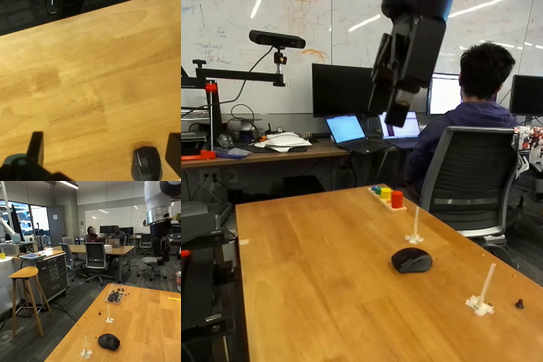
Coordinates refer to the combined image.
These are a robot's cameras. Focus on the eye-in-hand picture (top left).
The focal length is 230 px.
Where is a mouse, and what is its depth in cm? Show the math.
Location: (147, 169)
Edges: (131, 167), (161, 167)
Size in the image = 161 - 131 = 30 px
Real size ≈ 6.6 cm
Distance from the camera = focal length * real size / size in the image = 230 * 6.6 / 30 = 50.6 cm
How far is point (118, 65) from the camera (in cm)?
53.2
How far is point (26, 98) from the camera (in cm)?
53.2
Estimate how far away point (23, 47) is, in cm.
51.9
